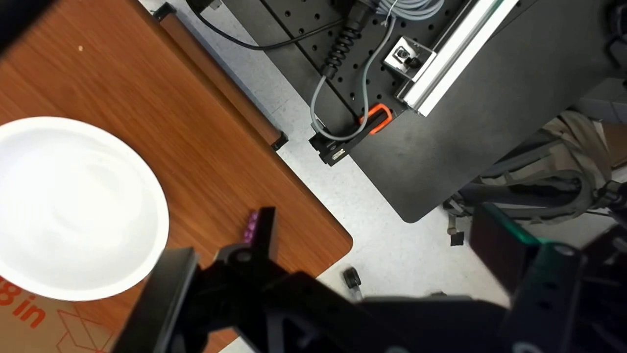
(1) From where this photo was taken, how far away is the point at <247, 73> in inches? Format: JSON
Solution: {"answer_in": 46.2}
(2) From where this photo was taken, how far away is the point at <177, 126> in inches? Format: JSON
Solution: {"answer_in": 16.8}
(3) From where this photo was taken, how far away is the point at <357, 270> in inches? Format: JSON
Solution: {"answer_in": 57.6}
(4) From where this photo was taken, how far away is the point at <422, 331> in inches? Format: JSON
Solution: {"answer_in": 3.3}
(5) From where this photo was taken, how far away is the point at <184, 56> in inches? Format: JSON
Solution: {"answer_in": 16.2}
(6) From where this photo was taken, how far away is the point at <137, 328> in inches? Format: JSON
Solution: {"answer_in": 3.3}
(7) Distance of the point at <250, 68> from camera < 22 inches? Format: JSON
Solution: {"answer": false}
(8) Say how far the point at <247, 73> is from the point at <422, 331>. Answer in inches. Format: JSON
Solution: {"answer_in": 46.4}
